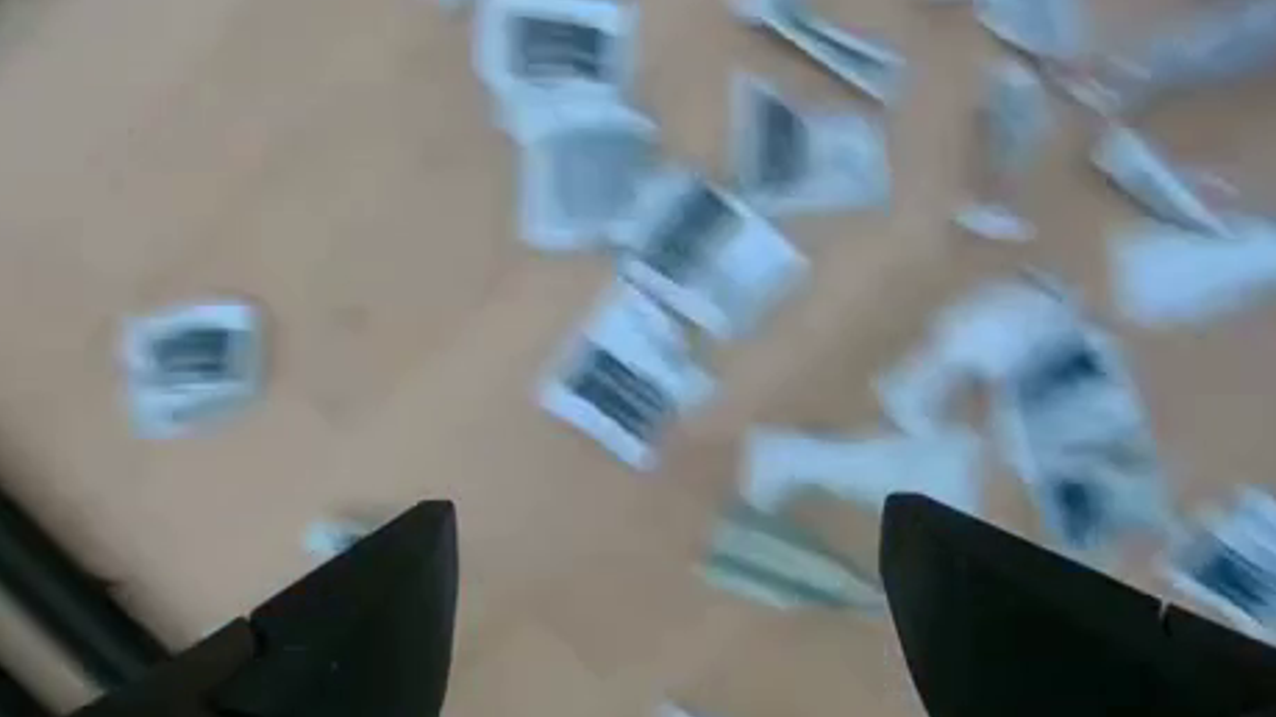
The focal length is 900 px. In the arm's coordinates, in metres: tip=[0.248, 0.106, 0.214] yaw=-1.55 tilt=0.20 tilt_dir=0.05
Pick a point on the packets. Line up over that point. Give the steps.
Packets: pixel (640, 279)
Where the gripper would land: (615, 332)
Gap right in the image ≈ 0.009 m
Gap up in the image ≈ 0.020 m
Image right, in the arm's axes = (cos(yaw), sin(yaw)) = (cos(-1.55), sin(-1.55)) = (0.021, -1.000)
Image up, in the arm's axes = (-sin(yaw), cos(yaw)) = (1.000, 0.021)
Move = gap right × image right + gap up × image up = 0.009 × (0.021, -1.000) + 0.020 × (1.000, 0.021) = (0.020, -0.009) m
Target = tip + move = (0.248, 0.106) + (0.020, -0.009) = (0.268, 0.097) m
Distance to move = √(0.020² + (-0.009)²) = 0.022 m
Already lined up (within 0.02 m)? 0.022 ≥ 0.02, so no
